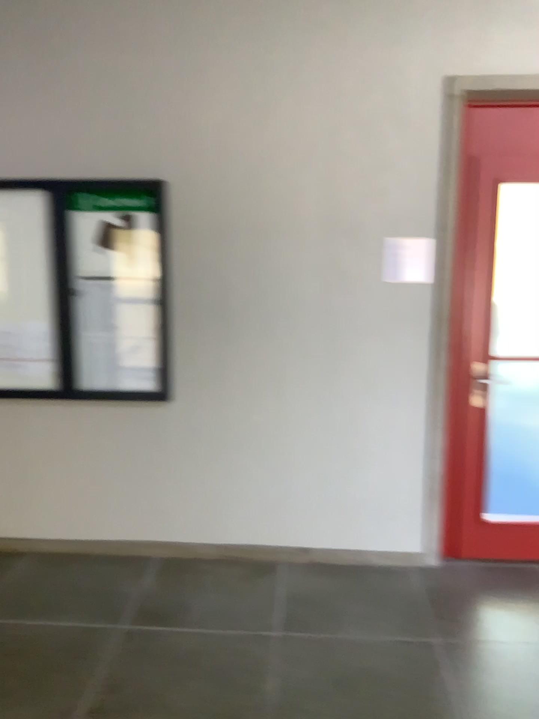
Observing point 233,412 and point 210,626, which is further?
point 233,412

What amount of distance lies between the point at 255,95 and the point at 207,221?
0.65 metres

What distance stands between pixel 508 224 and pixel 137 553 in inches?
102

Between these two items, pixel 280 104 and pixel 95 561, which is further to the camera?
pixel 95 561

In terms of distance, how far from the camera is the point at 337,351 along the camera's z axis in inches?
123

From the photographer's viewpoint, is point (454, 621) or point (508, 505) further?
point (508, 505)

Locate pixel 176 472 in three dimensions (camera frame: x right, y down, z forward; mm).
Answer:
(-496, 652, 3283)

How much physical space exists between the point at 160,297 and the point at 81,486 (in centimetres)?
114

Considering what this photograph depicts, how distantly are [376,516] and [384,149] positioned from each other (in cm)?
189

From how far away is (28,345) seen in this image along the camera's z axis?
10.6ft

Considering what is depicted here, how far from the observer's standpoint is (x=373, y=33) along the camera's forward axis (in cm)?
289

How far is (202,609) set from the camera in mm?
2777

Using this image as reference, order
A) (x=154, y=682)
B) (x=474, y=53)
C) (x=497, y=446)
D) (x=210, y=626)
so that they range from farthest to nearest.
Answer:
(x=497, y=446), (x=474, y=53), (x=210, y=626), (x=154, y=682)

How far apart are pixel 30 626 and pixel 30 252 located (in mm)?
1807

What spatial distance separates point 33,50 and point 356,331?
7.04 ft

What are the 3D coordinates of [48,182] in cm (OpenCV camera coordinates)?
(-113, -87, 311)

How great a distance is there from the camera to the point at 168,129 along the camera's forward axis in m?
3.03

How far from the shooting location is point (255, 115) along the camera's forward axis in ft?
9.80

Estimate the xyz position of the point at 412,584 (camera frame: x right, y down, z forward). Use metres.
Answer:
(0.72, 1.16, 3.02)

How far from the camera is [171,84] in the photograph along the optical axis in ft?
9.82

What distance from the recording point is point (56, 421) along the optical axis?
3295 mm

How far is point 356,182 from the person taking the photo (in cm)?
299

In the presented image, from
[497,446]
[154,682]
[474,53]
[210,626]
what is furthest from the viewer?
[497,446]
